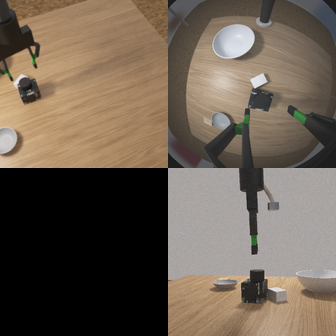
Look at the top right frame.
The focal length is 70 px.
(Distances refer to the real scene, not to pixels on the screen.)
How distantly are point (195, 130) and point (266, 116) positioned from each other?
518 mm

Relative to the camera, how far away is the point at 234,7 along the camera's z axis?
108.4 cm

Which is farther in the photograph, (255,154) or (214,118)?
(255,154)

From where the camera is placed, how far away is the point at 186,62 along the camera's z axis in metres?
1.111

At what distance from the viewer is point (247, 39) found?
0.257 meters

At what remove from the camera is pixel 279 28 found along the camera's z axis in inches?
10.87

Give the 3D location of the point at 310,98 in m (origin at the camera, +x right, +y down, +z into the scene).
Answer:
(0.348, 0.089, 0.291)

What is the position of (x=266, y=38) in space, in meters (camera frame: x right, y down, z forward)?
(0.074, -0.226, 0.277)

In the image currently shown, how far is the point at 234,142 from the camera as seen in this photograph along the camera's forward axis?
0.289 m

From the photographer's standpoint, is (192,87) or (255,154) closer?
(192,87)

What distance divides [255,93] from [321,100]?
1.665 feet

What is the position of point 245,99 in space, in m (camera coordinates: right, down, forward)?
(-0.027, 0.066, 0.283)

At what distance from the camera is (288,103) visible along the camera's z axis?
0.288 meters

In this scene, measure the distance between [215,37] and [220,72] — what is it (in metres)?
0.165

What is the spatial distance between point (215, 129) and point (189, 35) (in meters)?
2.671

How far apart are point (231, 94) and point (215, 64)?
0.155m

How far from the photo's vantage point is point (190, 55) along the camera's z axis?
1.111 m

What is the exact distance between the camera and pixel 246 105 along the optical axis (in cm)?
28.4

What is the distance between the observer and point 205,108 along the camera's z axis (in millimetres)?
280

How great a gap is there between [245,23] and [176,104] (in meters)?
2.761
